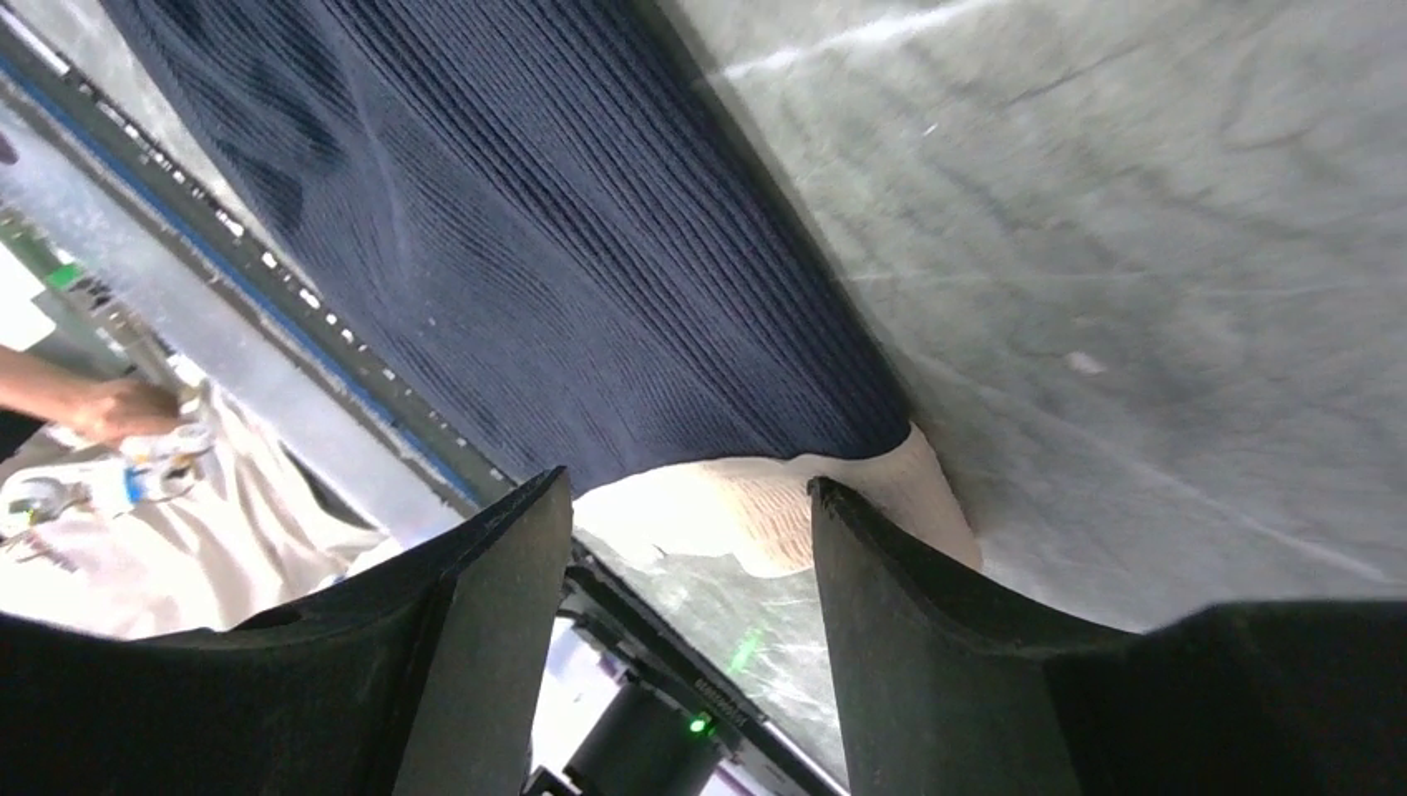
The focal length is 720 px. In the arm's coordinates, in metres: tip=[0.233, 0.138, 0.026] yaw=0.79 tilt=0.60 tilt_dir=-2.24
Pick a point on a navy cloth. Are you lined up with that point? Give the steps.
Navy cloth: pixel (467, 148)
Going straight down, the gripper lands at: (714, 453)
Offset right in the image ~ -0.050 m
Offset up in the image ~ 0.058 m
Image right, in the arm's axes = (cos(yaw), sin(yaw)) = (cos(0.79), sin(0.79)) = (0.704, 0.710)
Image up, in the arm's axes = (-sin(yaw), cos(yaw)) = (-0.710, 0.704)
Move = offset right * image right + offset up * image up = -0.050 * (0.704, 0.710) + 0.058 * (-0.710, 0.704) = (-0.076, 0.005) m
Target = tip + move = (0.233, 0.138) + (-0.076, 0.005) = (0.157, 0.143) m
Distance to move = sqrt((-0.076)**2 + 0.005**2) = 0.076 m
Lined up (within 0.02 m)? 0.076 >= 0.02, so no
